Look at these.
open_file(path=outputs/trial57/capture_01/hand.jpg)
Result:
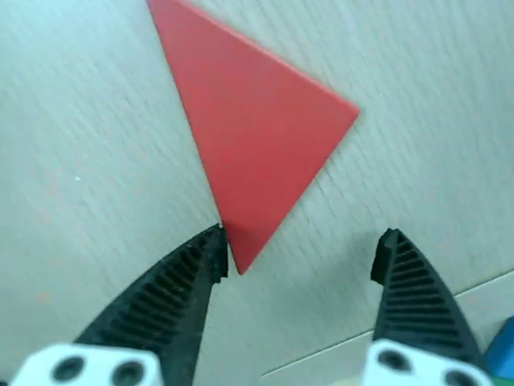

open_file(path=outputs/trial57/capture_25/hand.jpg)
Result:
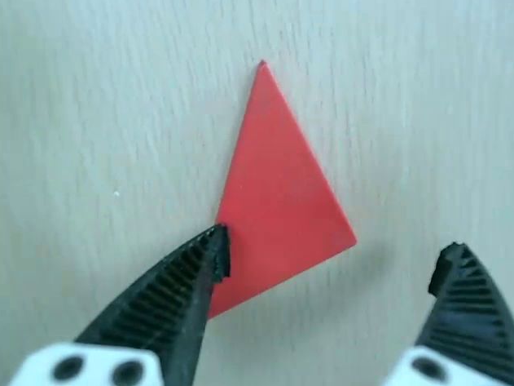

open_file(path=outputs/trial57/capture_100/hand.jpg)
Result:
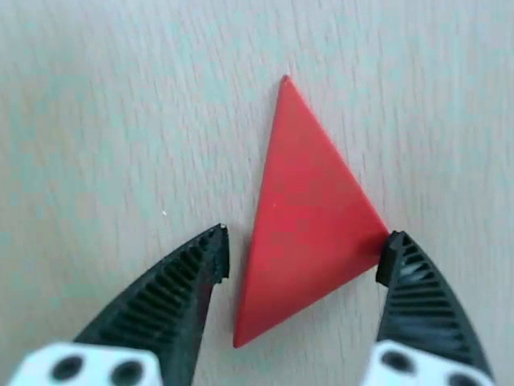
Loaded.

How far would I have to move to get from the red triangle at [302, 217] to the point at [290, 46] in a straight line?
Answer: 54 millimetres
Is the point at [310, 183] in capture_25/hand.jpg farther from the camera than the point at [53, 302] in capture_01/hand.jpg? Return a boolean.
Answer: false
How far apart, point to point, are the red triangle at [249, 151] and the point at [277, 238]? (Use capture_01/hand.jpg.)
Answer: 36 millimetres
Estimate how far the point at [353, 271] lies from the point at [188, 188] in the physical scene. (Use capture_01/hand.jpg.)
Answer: 70 millimetres
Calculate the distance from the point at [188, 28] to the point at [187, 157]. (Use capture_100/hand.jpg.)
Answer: 39 millimetres
